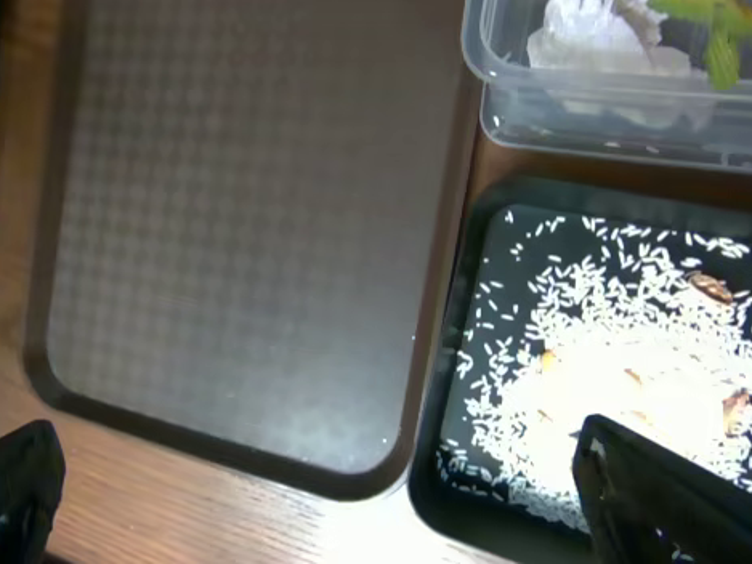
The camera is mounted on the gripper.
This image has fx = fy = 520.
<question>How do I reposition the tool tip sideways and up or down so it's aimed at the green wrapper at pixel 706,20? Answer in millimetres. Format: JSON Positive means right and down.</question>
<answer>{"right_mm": 122, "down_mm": -76}</answer>
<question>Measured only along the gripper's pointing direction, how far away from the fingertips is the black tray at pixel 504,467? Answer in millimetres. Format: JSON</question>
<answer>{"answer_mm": 146}</answer>
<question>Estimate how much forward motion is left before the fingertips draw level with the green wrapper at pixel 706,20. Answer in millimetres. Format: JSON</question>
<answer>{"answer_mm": 106}</answer>
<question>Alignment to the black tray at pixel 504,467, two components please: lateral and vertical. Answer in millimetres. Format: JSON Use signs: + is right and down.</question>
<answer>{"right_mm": 108, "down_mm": 146}</answer>
